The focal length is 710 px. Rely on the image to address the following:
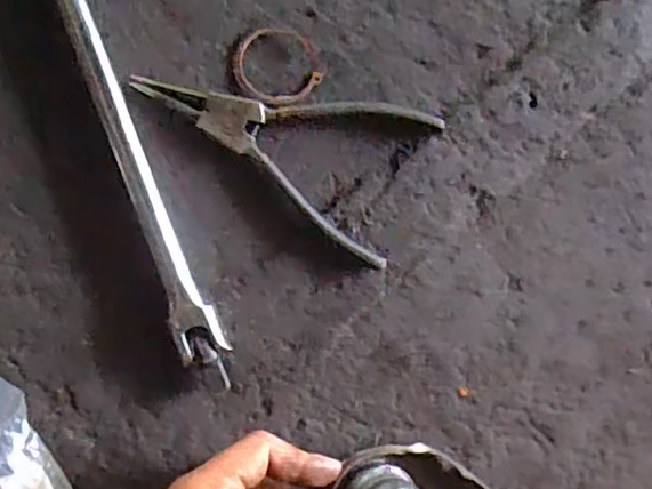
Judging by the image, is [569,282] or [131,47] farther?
[569,282]

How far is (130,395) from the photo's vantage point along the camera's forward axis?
1.353 feet

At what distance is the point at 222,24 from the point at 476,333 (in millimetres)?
236

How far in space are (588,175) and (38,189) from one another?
324mm

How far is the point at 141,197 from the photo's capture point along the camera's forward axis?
0.387 m

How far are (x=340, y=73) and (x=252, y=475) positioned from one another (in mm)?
228

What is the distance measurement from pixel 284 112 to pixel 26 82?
0.144m

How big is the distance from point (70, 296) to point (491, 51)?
11.14 inches

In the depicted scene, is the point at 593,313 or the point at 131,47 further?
the point at 593,313

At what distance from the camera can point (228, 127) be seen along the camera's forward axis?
39.7 cm

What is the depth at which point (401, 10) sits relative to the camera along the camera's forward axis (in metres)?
0.414

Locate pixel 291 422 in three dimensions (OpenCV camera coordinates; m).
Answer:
(-0.021, 0.106, 0.423)

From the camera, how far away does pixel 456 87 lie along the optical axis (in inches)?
16.48

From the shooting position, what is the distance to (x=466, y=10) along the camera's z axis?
1.368 ft

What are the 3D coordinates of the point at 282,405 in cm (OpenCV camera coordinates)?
(-2.6, 9.6, 42.2)

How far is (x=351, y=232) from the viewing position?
414mm

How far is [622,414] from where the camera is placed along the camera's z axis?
44.7 centimetres

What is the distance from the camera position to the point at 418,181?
16.40 inches

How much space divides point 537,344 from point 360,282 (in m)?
0.118

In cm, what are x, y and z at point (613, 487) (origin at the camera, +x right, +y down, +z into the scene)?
(18.0, 15.2, 44.7)
